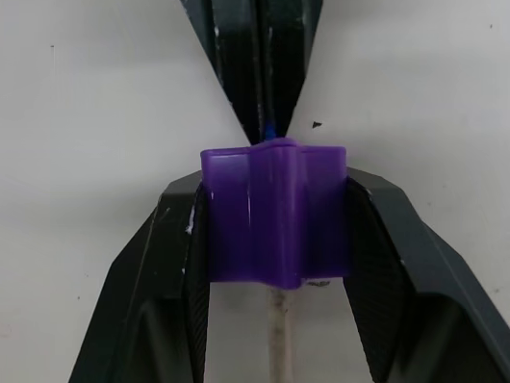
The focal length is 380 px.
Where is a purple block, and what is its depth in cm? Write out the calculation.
Pixel: (272, 213)
Edges: (273, 140), (279, 288)
Size in the image = √((279 - 273)² + (288 - 140)²) = 148 px
Physical size ≈ 3.0 cm
Depth = focal length · physical size / size in the image = 380 · 3.0 / 148 = 7.7 cm
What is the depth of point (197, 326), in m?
0.067
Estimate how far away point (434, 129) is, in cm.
10.2
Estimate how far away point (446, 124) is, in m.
0.102
